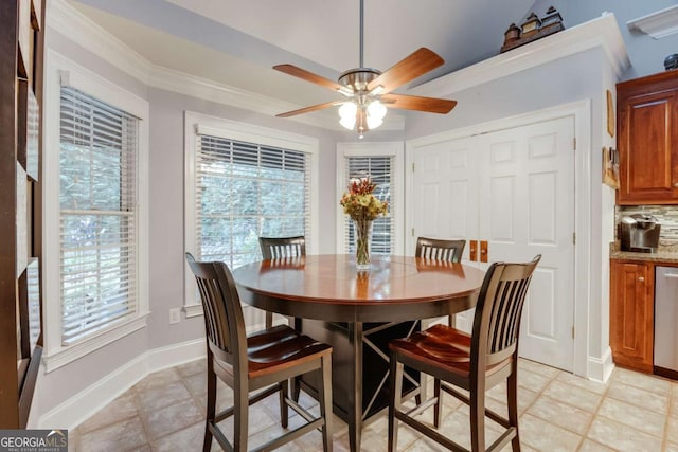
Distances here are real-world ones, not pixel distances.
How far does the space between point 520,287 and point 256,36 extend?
2529 mm

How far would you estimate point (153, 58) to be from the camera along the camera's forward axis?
2369 mm

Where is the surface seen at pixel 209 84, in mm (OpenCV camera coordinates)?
(-1149, -1256, 2787)

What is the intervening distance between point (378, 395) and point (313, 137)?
2770 millimetres

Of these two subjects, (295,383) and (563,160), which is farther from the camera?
(563,160)

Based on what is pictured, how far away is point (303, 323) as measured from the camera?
2.18 m

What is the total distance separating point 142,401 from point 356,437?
154 centimetres

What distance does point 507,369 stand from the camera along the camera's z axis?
1.50 meters

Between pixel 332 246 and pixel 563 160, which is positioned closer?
pixel 563 160

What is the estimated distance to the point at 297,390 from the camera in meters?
2.09

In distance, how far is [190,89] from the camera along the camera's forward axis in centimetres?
272

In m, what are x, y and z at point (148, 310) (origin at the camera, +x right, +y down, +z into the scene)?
(-1.53, 0.68, 2.53)

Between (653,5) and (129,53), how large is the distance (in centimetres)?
452

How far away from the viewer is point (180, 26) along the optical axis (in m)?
2.13

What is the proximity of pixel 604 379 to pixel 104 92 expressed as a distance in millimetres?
4145

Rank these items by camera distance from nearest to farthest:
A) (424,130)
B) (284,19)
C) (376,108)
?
(376,108)
(284,19)
(424,130)

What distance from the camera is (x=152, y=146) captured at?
2.54m

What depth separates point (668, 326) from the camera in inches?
94.5

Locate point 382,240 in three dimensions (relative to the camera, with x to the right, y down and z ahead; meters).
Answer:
(0.55, 0.19, 3.94)

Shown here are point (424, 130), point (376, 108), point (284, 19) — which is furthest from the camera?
point (424, 130)

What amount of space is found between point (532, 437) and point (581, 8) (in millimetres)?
3926

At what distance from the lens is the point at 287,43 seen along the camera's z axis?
2.63 metres
